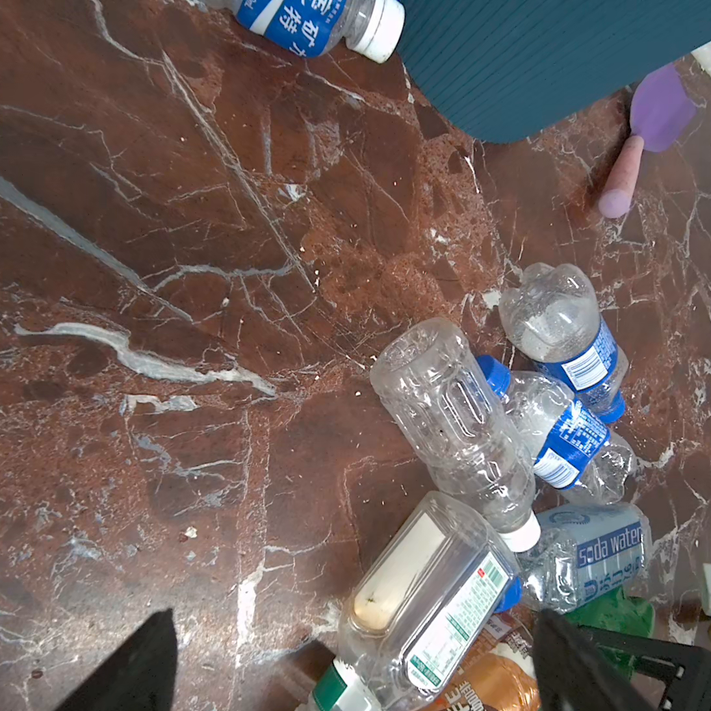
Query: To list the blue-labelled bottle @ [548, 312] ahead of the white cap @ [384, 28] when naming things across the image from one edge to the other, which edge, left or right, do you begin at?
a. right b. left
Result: a
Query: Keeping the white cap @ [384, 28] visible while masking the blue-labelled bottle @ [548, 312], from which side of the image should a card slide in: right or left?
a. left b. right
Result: b
